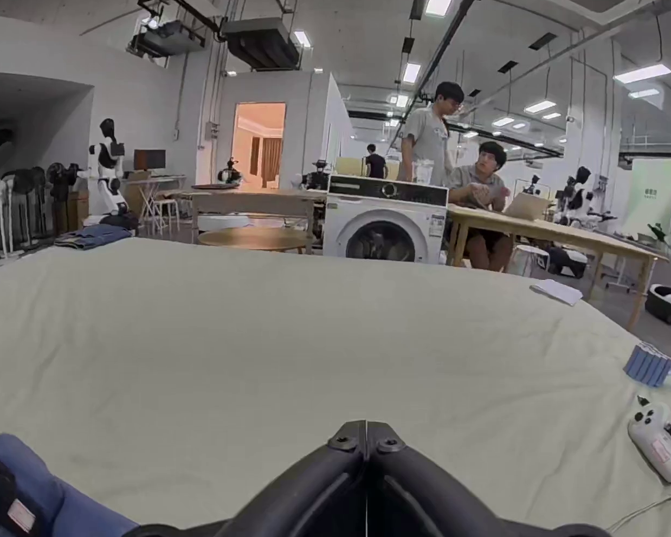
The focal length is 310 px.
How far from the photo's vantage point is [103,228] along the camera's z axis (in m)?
1.044

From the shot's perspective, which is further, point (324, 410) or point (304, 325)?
point (304, 325)

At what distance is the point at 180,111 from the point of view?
5262 mm

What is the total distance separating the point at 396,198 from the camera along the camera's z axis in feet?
4.624

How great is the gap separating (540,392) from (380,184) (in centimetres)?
120.0

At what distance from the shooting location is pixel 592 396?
0.334m

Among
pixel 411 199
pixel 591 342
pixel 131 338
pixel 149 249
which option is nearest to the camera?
pixel 131 338

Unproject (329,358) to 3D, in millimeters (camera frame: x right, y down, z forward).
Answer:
(-10, 130, 437)

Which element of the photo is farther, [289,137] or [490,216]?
[289,137]

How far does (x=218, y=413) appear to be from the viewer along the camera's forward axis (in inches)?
12.07

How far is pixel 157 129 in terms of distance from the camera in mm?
4981

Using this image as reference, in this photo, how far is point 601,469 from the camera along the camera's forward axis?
205 mm

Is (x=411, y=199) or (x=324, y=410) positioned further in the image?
(x=411, y=199)

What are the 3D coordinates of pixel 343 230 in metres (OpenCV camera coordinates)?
(0.039, -0.183, 1.489)

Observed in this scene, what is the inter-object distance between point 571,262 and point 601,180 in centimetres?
305.1

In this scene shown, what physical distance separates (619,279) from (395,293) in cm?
437.1

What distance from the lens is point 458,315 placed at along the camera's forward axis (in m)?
0.614

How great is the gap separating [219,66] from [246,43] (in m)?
1.349

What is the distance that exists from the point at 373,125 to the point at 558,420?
8588 mm

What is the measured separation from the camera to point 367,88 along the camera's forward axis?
24.599ft

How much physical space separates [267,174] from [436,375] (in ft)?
21.940

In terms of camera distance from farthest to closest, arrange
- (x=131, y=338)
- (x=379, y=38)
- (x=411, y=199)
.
(x=379, y=38) > (x=411, y=199) > (x=131, y=338)

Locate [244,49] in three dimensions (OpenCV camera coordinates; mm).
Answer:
(-1685, -3873, 4469)
